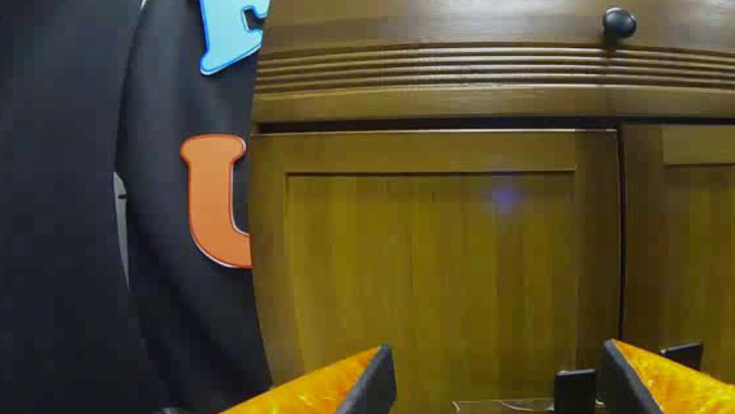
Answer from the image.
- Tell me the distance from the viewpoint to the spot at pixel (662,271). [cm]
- It's roughly 23.3 cm from the lens.
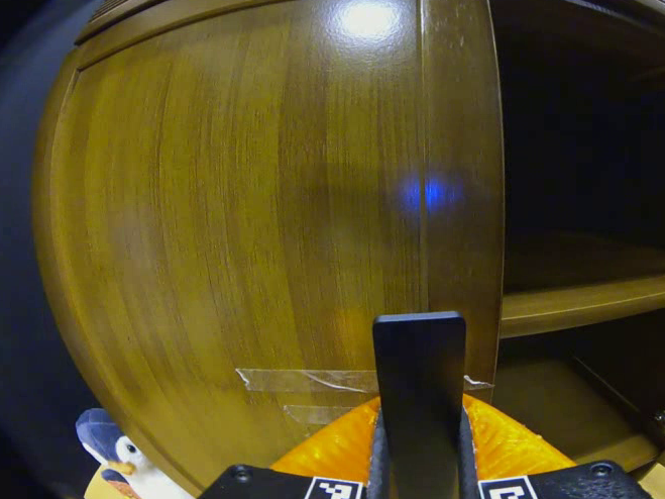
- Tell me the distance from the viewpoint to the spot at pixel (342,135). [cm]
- It's roughly 11.4 cm from the lens.
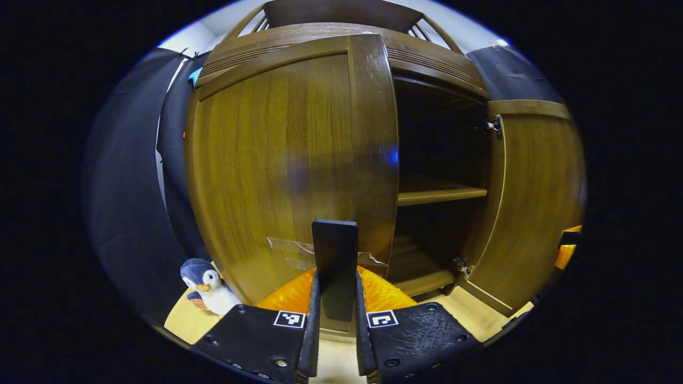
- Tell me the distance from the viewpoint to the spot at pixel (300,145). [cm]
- It's roughly 11.9 cm from the lens.
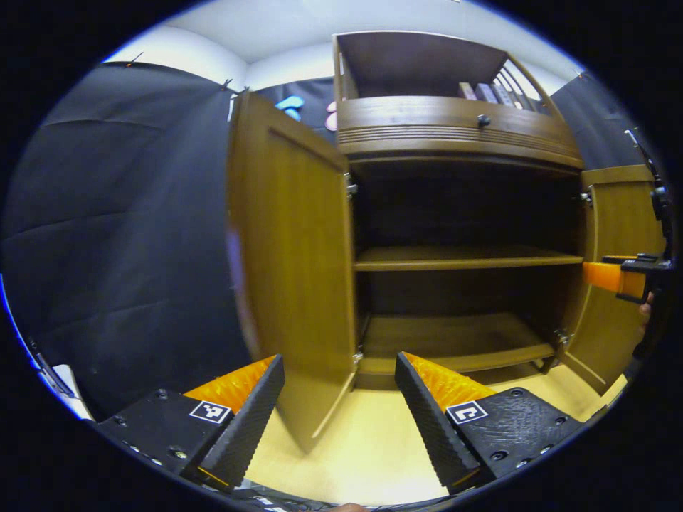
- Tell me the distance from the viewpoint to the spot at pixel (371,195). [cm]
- It's roughly 65.1 cm from the lens.
